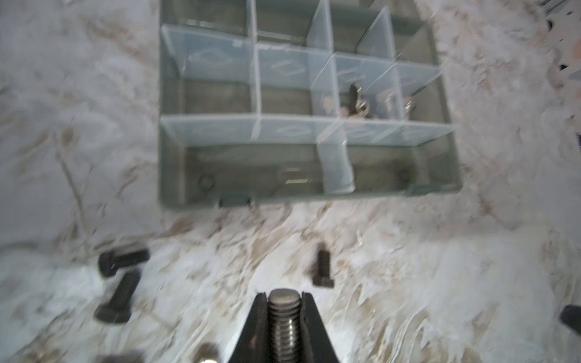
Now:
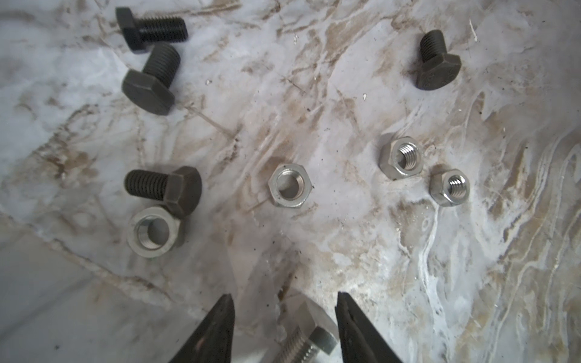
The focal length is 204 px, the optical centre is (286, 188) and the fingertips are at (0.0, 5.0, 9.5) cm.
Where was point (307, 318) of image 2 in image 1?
out of view
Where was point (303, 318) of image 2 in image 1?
out of view
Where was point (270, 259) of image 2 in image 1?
out of view
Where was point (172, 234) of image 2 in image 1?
out of view
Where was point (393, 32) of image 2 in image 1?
[301, 242]
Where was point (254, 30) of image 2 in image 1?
[200, 246]
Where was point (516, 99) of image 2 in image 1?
[385, 287]
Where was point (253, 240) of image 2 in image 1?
out of view
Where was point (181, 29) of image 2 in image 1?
[145, 256]
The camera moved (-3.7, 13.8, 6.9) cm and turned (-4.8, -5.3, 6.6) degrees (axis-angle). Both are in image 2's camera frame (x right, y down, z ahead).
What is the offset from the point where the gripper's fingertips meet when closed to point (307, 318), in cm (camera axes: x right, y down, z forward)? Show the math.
Match in image 1: out of view, so can't triangulate
Depth by eye ≈ 11.0 cm
Right of the camera ≈ 1.1 cm
Down from the camera ≈ 6.6 cm
Offset = (right, down, depth) - fingertips = (1.1, 6.6, 11.0) - (0.0, 5.0, 9.5) = (1.1, 1.6, 1.5) cm
If I closed now, would that point be between the fingertips? no
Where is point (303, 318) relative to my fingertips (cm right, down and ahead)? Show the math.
Match in image 1: out of view, so can't triangulate
Depth by eye ≈ 11.3 cm
Right of the camera ≈ 0.9 cm
Down from the camera ≈ 6.7 cm
Offset = (right, down, depth) - fingertips = (0.9, 6.7, 11.3) - (0.0, 5.0, 9.5) = (0.9, 1.7, 1.8) cm
If I closed now, would that point be between the fingertips? no
